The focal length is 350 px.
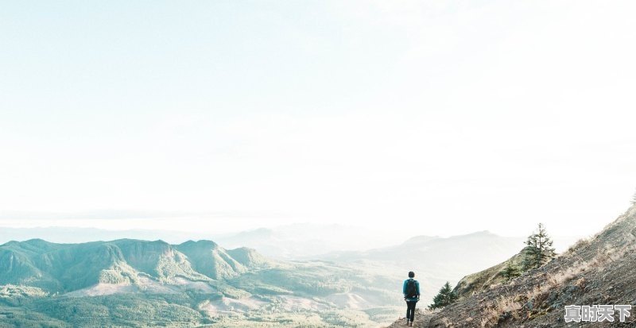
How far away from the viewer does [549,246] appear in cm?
3559

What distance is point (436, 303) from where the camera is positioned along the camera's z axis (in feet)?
152

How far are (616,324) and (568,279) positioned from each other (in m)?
7.49

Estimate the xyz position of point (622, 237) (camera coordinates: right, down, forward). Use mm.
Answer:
(21850, 5242, 25438)

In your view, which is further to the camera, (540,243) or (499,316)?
(540,243)

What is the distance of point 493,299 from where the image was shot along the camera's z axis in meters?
21.8

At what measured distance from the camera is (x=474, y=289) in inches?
1537

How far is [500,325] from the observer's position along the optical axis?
53.6 feet

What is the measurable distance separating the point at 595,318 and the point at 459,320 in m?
9.02

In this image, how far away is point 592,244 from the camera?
1124 inches

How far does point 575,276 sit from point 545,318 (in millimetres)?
5084

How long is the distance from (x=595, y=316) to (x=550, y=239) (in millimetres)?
25305

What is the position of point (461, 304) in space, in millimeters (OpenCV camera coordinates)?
(10328, 10128, 25547)

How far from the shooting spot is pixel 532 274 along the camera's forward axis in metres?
25.8

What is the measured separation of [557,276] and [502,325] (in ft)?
16.9

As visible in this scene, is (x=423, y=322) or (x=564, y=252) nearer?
(x=423, y=322)

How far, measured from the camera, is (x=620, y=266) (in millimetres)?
16156

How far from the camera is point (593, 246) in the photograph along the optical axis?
89.8 feet

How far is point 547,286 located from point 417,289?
733 cm

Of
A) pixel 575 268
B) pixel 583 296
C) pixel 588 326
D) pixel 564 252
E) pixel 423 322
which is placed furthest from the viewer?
pixel 564 252

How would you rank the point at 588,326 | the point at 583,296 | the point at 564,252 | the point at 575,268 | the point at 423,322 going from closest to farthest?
the point at 588,326 < the point at 583,296 < the point at 575,268 < the point at 423,322 < the point at 564,252

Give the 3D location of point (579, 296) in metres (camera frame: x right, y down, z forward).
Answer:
(11.03, 5.61, 14.99)

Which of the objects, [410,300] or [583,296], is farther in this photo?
[410,300]
